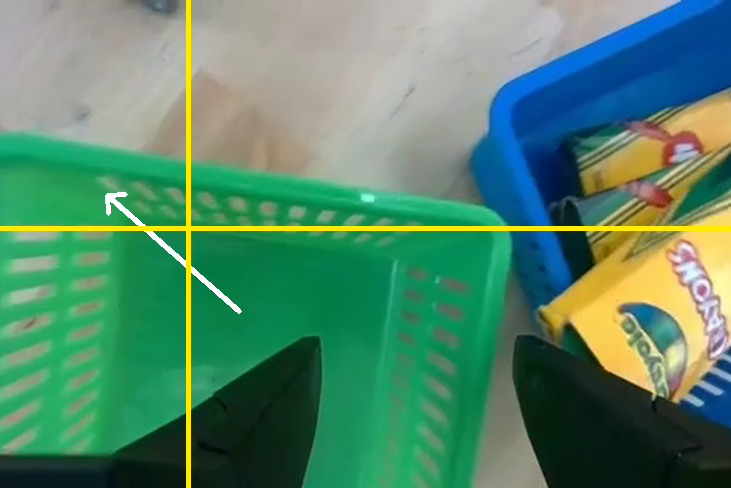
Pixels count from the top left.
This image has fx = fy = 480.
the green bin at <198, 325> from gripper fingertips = 3.1 in
